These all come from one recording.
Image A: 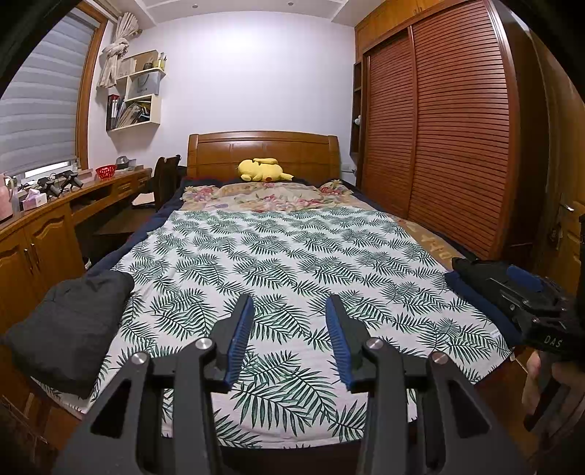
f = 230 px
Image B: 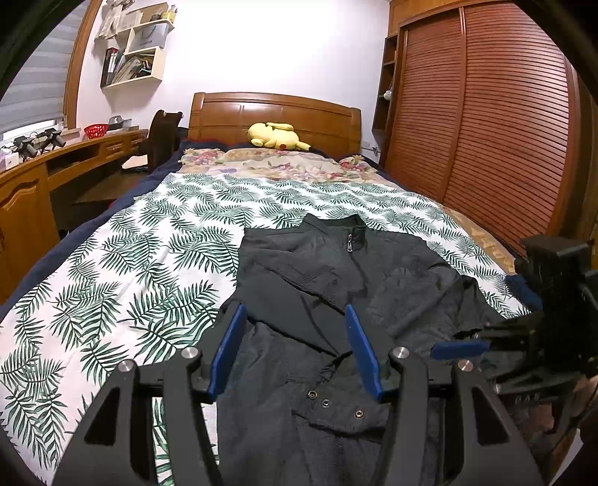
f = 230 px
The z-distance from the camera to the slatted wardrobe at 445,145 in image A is 85.9 centimeters.
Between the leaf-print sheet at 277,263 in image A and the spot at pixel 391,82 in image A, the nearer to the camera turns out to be the leaf-print sheet at 277,263 in image A.
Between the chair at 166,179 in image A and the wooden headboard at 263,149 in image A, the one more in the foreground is the chair.
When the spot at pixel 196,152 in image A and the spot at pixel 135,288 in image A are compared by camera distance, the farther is the spot at pixel 196,152 in image A.
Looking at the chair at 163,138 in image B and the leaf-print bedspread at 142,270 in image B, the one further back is the chair.
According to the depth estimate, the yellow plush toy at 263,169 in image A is 181.3 centimeters from the camera.
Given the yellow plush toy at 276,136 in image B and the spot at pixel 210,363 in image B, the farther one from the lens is the yellow plush toy at 276,136 in image B.
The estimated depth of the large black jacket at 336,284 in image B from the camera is 37.9 centimeters.
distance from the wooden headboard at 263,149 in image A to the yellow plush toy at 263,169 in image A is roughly 27.1 centimeters
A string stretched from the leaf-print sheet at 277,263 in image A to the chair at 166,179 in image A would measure 115.8 centimeters.
